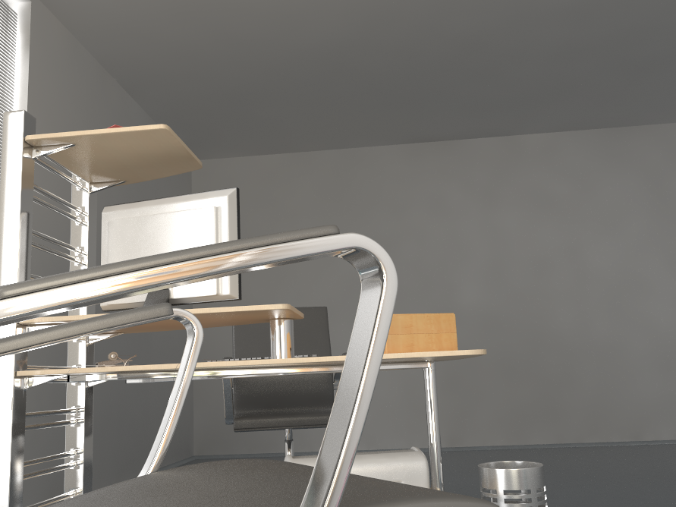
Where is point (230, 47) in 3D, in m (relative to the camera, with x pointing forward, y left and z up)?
(4.70, 0.75, 1.44)

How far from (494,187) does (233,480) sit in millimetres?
6132

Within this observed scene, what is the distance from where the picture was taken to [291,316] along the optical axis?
7.09ft

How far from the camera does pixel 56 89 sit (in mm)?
4158

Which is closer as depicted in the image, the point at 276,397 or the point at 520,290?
the point at 276,397

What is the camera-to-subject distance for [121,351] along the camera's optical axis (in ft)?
16.0

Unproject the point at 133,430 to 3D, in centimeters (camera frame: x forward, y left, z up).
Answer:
(499, 154, -133)

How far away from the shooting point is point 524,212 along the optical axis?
6.56 metres

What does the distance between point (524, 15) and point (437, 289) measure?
2785mm

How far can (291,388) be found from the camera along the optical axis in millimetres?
3231

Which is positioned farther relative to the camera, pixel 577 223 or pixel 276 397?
pixel 577 223

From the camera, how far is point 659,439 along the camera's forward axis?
6070mm

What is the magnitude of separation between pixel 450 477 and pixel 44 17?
391 cm

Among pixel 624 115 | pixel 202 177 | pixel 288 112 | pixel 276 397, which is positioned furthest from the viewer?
pixel 202 177

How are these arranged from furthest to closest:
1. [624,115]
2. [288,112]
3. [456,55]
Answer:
[624,115], [288,112], [456,55]

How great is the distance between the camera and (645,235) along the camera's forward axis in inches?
252

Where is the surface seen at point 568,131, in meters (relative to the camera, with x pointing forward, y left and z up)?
(6.67, -2.26, 1.19)

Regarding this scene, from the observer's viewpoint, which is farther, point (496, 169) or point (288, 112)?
point (496, 169)

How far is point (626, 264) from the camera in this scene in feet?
20.9

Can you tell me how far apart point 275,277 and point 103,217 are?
14.3 ft

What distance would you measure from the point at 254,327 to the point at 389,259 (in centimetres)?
282

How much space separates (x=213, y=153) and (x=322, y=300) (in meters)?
1.85

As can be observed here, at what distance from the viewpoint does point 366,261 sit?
591mm
